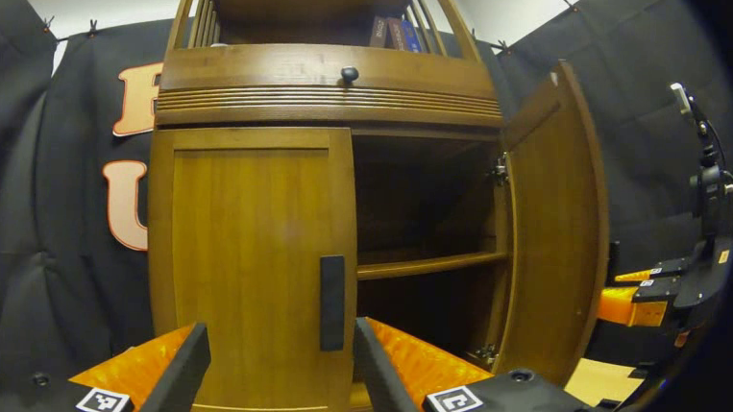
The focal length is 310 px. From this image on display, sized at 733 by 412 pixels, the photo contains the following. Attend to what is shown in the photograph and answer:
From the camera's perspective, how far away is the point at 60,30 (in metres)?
0.578

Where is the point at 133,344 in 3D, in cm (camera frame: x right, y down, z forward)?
(-75.9, 58.6, 74.2)

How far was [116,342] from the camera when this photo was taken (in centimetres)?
72.1

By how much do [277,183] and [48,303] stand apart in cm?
89.7

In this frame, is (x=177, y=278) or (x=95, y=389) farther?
(x=177, y=278)

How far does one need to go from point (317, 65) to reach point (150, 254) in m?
0.390

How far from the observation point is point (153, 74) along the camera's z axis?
764 millimetres

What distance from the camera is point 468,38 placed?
20.76 inches

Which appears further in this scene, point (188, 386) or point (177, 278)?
point (177, 278)

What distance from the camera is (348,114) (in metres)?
0.416

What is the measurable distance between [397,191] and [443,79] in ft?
1.289

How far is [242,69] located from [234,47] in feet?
0.184

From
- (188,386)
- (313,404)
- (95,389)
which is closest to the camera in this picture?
(95,389)

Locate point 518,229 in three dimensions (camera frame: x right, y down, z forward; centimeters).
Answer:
(24.5, 4.3, 44.7)

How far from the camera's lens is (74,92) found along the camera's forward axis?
63.5 centimetres

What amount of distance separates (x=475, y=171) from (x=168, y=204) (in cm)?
53.0

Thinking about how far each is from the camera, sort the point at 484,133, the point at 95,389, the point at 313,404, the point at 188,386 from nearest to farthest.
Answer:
the point at 95,389 → the point at 188,386 → the point at 313,404 → the point at 484,133

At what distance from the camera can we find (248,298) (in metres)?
0.354

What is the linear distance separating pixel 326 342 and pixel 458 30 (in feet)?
2.272

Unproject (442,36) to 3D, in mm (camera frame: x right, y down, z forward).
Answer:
(303, -633, 884)

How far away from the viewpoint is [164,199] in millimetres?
324

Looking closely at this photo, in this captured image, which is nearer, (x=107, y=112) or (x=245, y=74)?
(x=245, y=74)

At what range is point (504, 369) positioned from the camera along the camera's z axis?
0.424 meters
